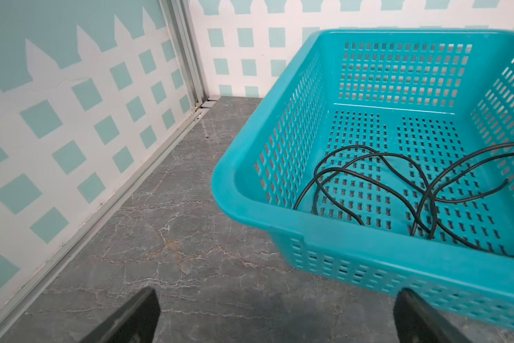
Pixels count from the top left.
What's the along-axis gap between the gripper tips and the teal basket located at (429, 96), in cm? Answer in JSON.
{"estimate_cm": 29.4}

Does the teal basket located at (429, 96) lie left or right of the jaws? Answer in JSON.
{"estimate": "right"}

